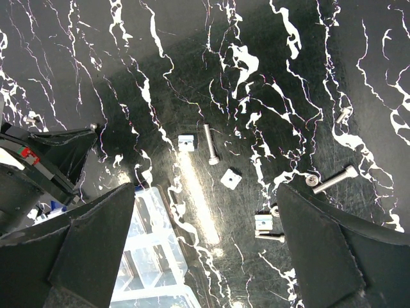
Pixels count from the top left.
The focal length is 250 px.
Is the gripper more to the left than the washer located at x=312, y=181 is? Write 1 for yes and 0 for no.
1

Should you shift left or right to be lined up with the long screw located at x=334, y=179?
right

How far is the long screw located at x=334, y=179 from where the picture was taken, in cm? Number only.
27.1

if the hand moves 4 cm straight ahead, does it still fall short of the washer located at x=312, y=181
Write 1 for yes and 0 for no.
1

